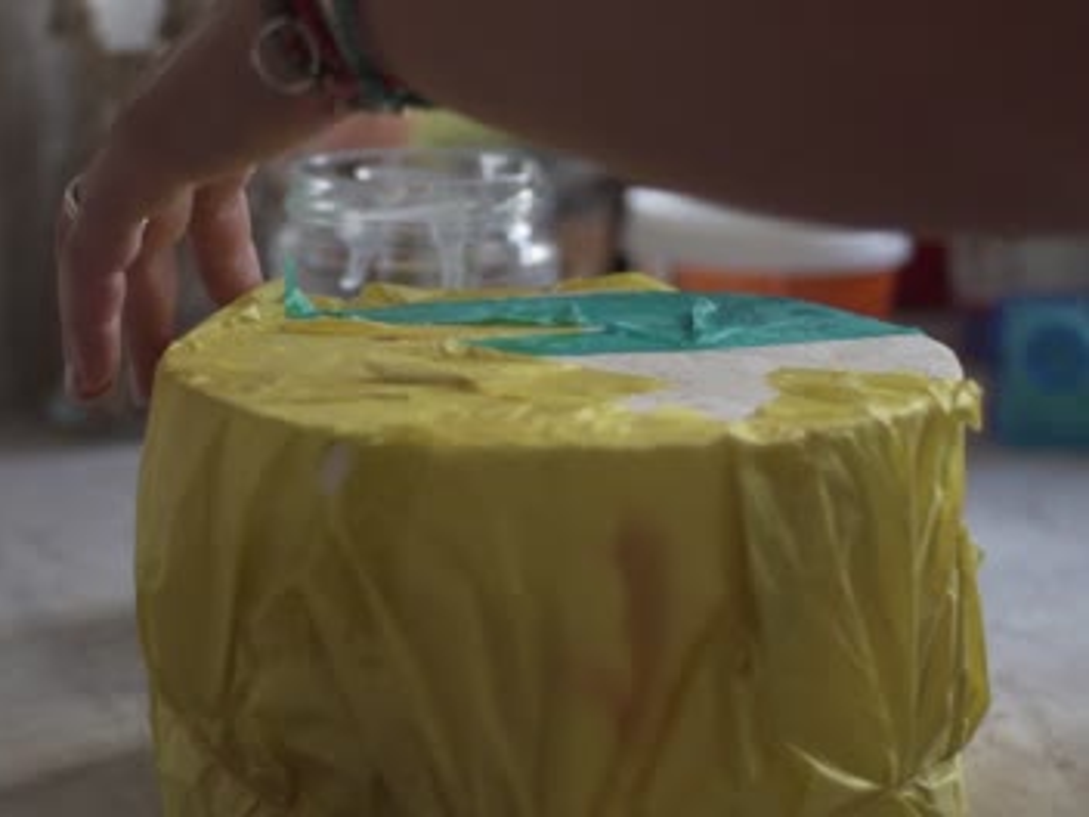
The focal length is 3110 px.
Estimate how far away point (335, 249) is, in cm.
124.9
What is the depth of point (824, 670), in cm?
87.4
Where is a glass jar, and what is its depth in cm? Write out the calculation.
Location: (416, 221)
Edge pixels: (286, 221), (546, 221)
Size in the image = 546 - 286 = 260 px
Actual size ≈ 10.5 cm
Depth = focal length * actual size / size in the image = 3110 * 10.5 / 260 = 125.6 cm
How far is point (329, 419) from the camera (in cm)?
87.7
